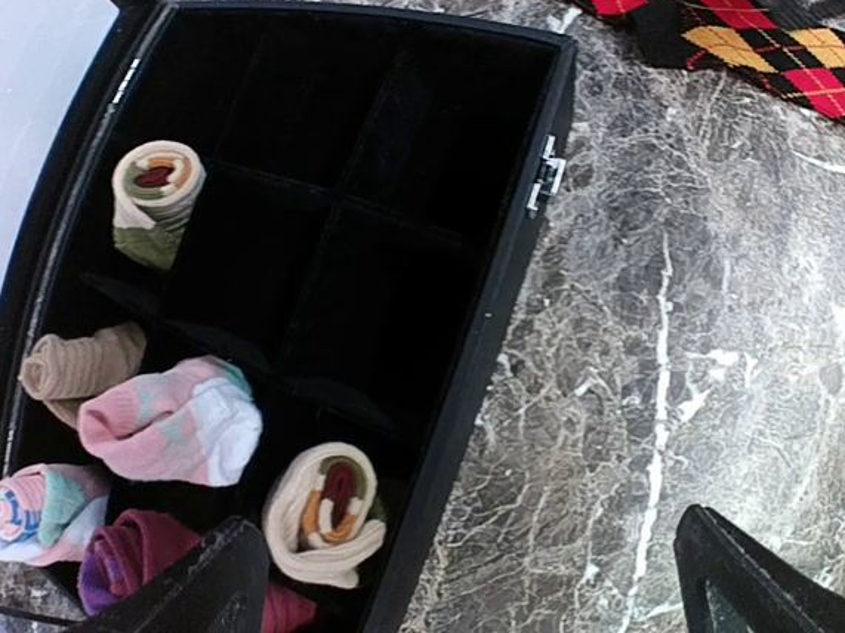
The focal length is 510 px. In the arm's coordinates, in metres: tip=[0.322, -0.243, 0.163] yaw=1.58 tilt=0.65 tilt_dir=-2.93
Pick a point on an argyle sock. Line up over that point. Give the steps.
Argyle sock: pixel (691, 22)
Where the gripper would land: (518, 456)
Offset right in the image: about 0.118 m
Offset up in the image: about 0.236 m
Image right, in the arm's axes = (cos(yaw), sin(yaw)) = (cos(1.58), sin(1.58)) = (-0.009, 1.000)
Image up, in the arm's axes = (-sin(yaw), cos(yaw)) = (-1.000, -0.009)
Move = offset right * image right + offset up * image up = 0.118 * (-0.009, 1.000) + 0.236 * (-1.000, -0.009) = (-0.237, 0.116) m
Target = tip + move = (0.322, -0.243) + (-0.237, 0.116) = (0.085, -0.127) m
Length of the move = sqrt((-0.237)^2 + 0.116^2) = 0.264 m
Lined up before the move (within 0.02 m)? 0.264 >= 0.02, so no
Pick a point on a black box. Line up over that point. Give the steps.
Black box: pixel (379, 145)
Where the gripper would land: (518, 456)
Offset right in the image: about -0.057 m
Offset up in the image: about 0.146 m
Image right, in the arm's axes = (cos(yaw), sin(yaw)) = (cos(1.58), sin(1.58)) = (-0.009, 1.000)
Image up, in the arm's axes = (-sin(yaw), cos(yaw)) = (-1.000, -0.009)
Move = offset right * image right + offset up * image up = -0.057 * (-0.009, 1.000) + 0.146 * (-1.000, -0.009) = (-0.145, -0.058) m
Target = tip + move = (0.322, -0.243) + (-0.145, -0.058) = (0.177, -0.301) m
Length of the move = sqrt((-0.145)^2 + (-0.058)^2) = 0.156 m
Lined up before the move (within 0.02 m)? 0.156 >= 0.02, so no
